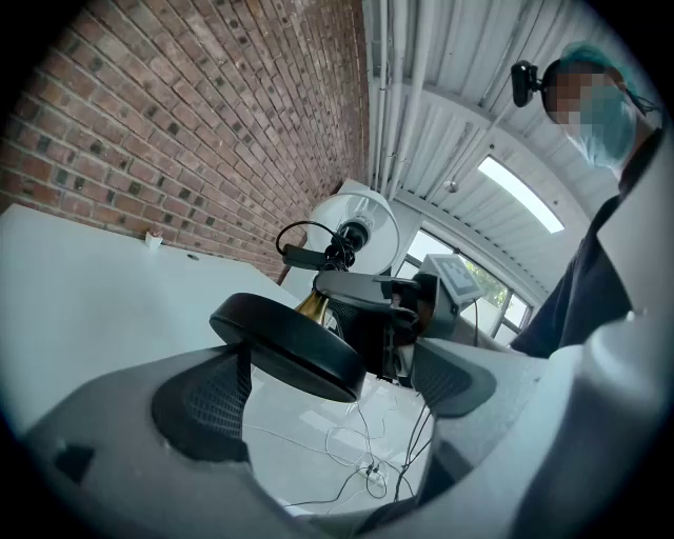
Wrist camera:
Quick sanity check: pixel column 410, row 245 more than 170 centimetres out from the camera? yes
Quick sanity check: pixel column 450, row 287 more than 23 centimetres out from the camera? no
Quick sanity check: pixel column 263, row 272 more than 200 centimetres out from the camera? no
Quick sanity check: pixel column 444, row 218 more than 100 centimetres out from the camera? yes
Quick sanity check: pixel column 272, row 173 more than 40 centimetres out from the camera? yes
Quick sanity check: pixel column 205, row 319 more than 22 centimetres out from the camera? yes
